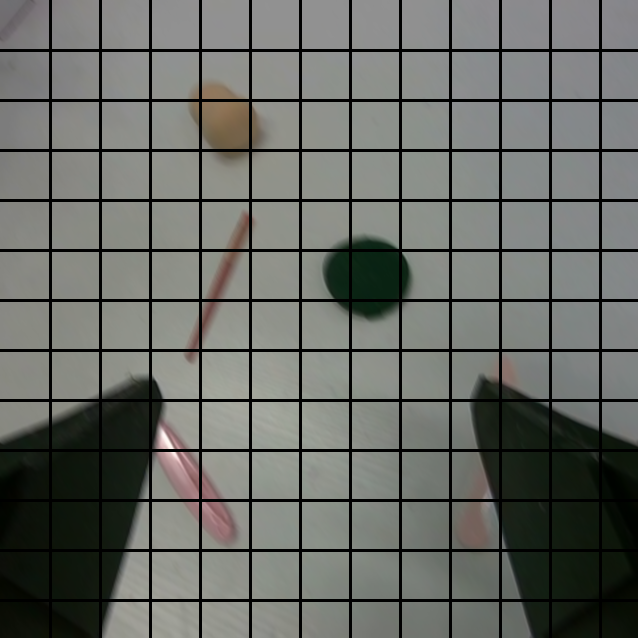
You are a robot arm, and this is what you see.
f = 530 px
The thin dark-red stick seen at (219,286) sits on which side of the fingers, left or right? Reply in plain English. Horizontally, the thin dark-red stick seen at (219,286) is offset from the gripper to the left.
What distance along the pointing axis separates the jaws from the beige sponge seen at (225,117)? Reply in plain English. The fingertips would draw even with the beige sponge seen at (225,117) after a forward move of 23.8 centimeters.
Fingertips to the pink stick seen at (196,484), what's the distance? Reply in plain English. The gap from the gripper tips to the pink stick seen at (196,484) is around 16.5 centimeters.
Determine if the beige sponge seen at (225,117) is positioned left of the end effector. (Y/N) Y
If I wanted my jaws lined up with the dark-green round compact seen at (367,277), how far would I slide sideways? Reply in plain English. Seen from the wrist camera, the dark-green round compact seen at (367,277) is offset from the fingertips by 3.2 centimeters to the right.
